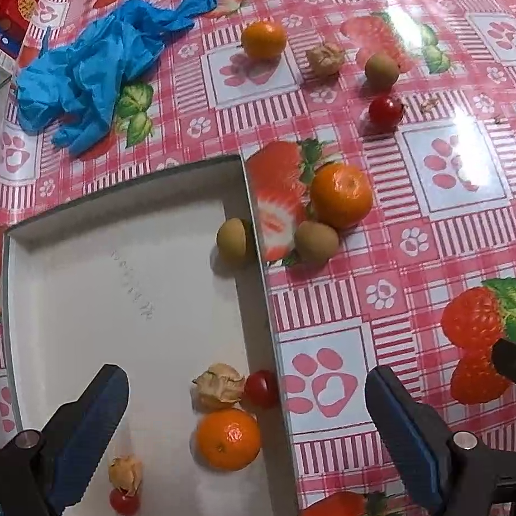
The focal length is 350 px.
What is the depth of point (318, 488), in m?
0.19
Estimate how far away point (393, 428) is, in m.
0.08
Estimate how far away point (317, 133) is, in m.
0.22
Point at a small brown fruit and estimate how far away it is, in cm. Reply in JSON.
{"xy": [315, 240], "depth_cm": 19.3}
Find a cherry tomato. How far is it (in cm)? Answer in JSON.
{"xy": [262, 388], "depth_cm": 19.1}
